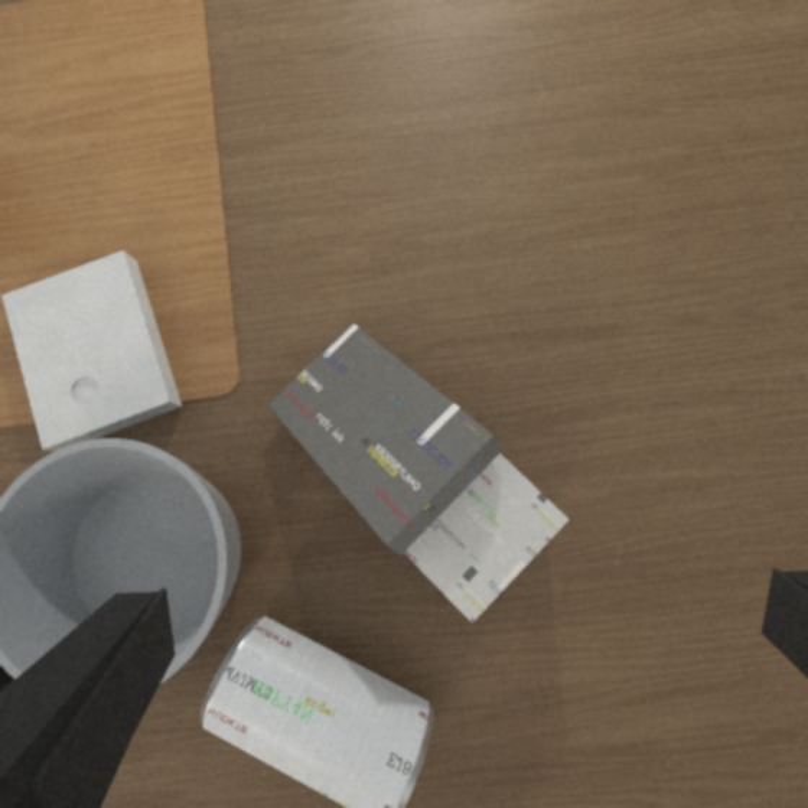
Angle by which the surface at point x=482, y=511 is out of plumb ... 90 degrees
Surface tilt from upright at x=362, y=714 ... 51 degrees
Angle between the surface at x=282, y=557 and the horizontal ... 0 degrees
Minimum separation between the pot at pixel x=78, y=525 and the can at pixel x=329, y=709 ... 1.5 centimeters
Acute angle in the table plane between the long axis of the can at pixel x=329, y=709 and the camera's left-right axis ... 25 degrees
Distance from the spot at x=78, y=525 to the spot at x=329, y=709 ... 21.2 centimeters
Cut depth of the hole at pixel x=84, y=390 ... 0.3 centimeters
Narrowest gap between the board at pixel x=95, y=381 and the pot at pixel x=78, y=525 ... 2.8 centimeters
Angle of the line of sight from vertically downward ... 9 degrees
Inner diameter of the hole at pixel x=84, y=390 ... 2.0 centimeters
